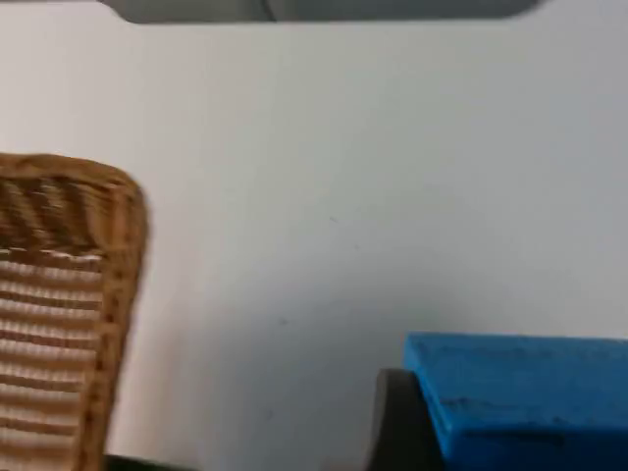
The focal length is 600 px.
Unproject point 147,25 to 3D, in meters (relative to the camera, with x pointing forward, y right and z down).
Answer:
(0.557, -0.152, -0.210)

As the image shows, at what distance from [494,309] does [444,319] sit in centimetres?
3.3

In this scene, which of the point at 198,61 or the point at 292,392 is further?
the point at 198,61

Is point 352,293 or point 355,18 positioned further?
point 355,18

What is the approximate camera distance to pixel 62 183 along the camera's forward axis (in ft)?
1.14

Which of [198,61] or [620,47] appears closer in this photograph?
[620,47]

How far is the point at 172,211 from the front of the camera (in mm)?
481

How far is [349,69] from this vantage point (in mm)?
493

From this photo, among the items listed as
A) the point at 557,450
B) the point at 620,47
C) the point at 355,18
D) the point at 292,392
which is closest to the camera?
the point at 557,450

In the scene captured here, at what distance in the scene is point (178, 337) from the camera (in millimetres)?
442

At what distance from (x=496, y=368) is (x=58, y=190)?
308mm

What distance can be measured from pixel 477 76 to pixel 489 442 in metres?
0.42

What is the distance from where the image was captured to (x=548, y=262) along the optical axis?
15.98 inches

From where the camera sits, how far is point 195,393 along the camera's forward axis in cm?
42.4

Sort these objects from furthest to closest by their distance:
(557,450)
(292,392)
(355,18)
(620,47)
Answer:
(355,18), (620,47), (292,392), (557,450)

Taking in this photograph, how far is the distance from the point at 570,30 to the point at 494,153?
119mm

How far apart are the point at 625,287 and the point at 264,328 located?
242 millimetres

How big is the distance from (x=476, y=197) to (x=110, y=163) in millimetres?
302

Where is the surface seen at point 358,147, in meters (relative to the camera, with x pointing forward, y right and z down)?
(0.466, 0.036, -0.082)

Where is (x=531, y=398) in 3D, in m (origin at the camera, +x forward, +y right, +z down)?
(0.099, 0.036, 0.024)

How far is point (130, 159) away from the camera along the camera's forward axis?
0.51 m

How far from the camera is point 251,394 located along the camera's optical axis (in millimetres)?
416

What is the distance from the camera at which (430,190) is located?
0.44 m
